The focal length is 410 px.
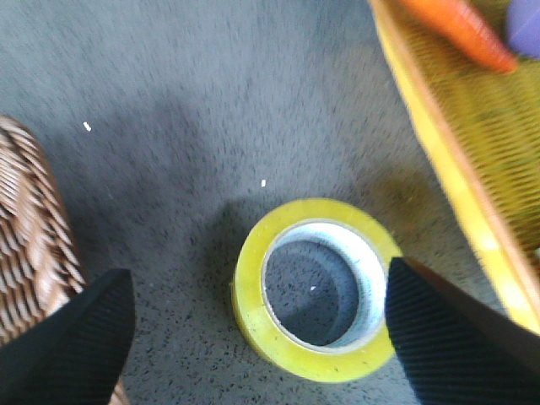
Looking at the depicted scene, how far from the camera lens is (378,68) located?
38.6 centimetres

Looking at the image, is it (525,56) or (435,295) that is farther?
(525,56)

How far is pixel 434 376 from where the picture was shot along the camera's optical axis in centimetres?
8.6

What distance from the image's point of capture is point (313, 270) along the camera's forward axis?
1.018ft

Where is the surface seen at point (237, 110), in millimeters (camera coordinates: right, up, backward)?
(-28, 62, -353)

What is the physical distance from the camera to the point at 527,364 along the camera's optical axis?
0.211 feet

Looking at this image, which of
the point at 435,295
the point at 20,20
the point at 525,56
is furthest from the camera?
the point at 525,56

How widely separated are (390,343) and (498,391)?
0.622 feet

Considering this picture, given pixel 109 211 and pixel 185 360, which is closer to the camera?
pixel 185 360

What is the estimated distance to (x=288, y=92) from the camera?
0.36m

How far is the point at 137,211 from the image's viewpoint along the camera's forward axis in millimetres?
309

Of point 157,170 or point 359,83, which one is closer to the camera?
point 157,170

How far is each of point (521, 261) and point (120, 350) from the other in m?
0.23

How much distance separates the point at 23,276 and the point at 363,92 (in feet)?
0.98

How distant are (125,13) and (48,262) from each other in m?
0.25

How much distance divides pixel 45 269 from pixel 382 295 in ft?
0.69

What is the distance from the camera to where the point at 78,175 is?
0.31m

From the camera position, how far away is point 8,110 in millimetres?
328

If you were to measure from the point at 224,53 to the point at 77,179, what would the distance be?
166 mm

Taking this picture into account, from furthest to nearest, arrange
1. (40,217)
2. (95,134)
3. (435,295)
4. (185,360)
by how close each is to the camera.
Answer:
(95,134) > (185,360) > (40,217) > (435,295)

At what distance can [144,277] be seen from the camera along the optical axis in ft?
0.95

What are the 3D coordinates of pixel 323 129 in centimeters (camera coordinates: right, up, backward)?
(4.6, 4.7, -35.5)

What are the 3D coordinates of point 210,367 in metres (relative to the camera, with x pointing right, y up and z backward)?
(-0.039, -0.121, -0.275)
